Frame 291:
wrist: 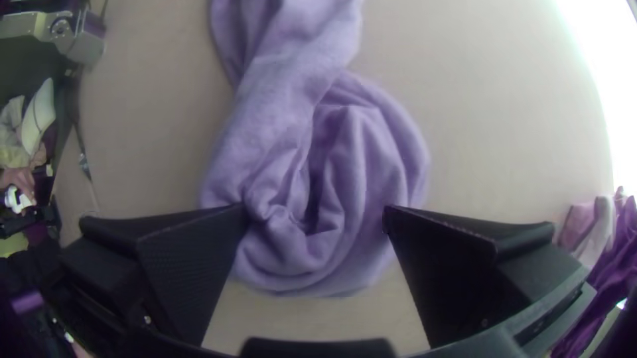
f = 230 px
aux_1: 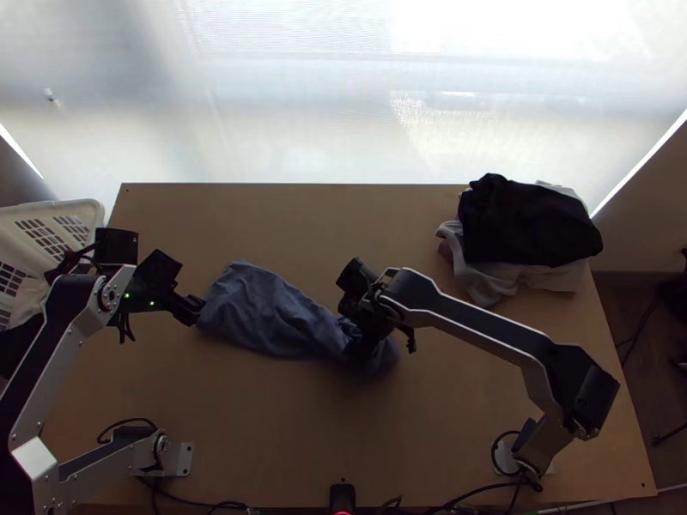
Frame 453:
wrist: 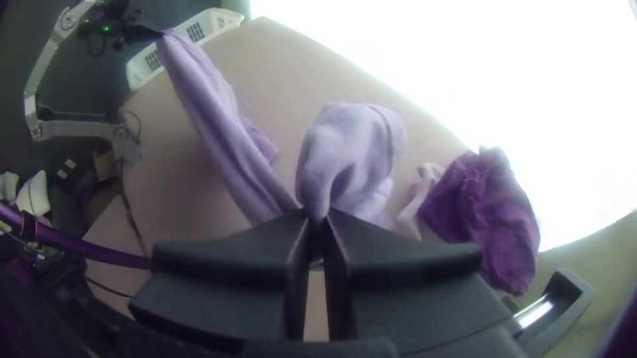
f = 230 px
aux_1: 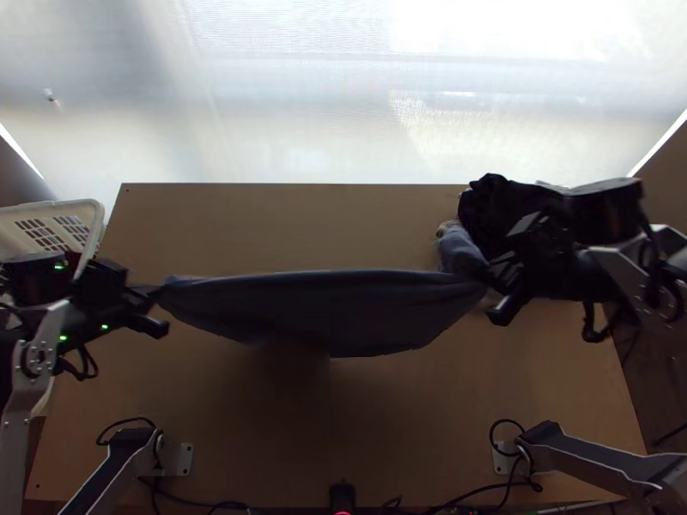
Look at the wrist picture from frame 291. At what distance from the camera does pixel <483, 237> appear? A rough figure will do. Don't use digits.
four centimetres
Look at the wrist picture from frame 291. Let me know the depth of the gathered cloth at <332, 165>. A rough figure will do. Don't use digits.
eleven centimetres
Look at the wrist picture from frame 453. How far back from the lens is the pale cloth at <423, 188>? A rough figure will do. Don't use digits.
thirty-eight centimetres
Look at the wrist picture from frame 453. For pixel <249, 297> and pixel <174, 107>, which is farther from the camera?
pixel <174, 107>
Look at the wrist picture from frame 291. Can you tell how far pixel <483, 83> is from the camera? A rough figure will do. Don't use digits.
sixteen centimetres
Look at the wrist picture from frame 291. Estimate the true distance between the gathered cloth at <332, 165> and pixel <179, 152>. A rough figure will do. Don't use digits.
fifteen centimetres
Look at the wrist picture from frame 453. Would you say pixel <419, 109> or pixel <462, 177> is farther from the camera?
pixel <419, 109>
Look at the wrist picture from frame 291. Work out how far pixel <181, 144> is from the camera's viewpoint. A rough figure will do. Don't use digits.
eighteen centimetres
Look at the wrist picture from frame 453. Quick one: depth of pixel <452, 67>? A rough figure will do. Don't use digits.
fifty-six centimetres
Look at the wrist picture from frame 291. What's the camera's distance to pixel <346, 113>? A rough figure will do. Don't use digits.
twelve centimetres
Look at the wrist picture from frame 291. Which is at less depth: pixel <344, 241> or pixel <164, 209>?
pixel <344, 241>
